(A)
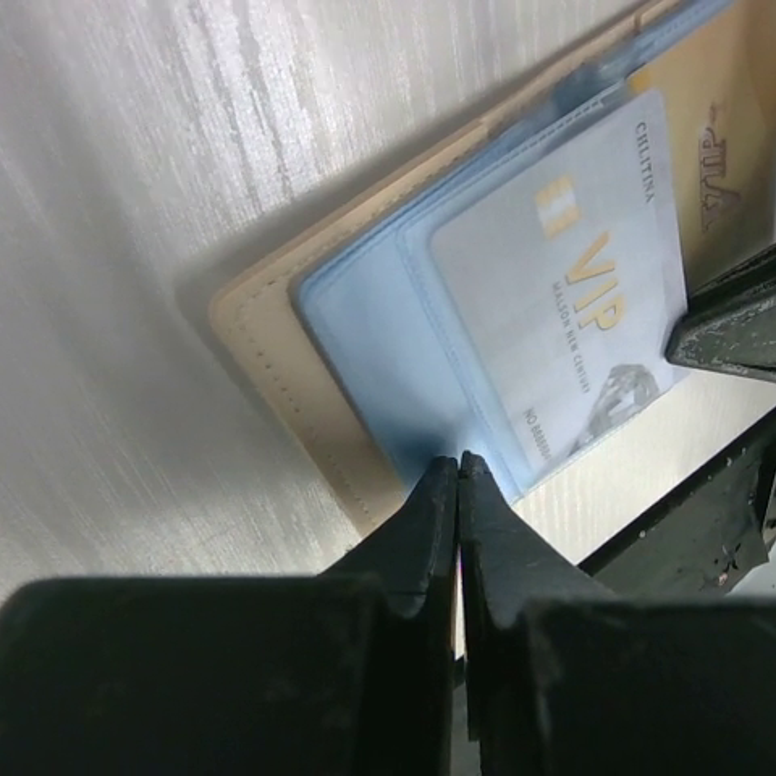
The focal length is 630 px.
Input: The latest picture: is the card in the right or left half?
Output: Right
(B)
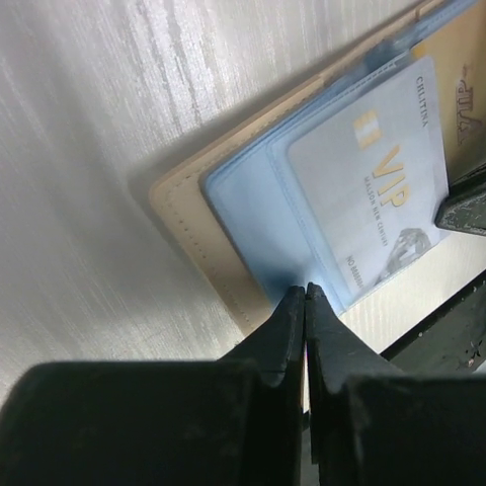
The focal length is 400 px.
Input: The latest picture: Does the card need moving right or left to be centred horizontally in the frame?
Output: Left
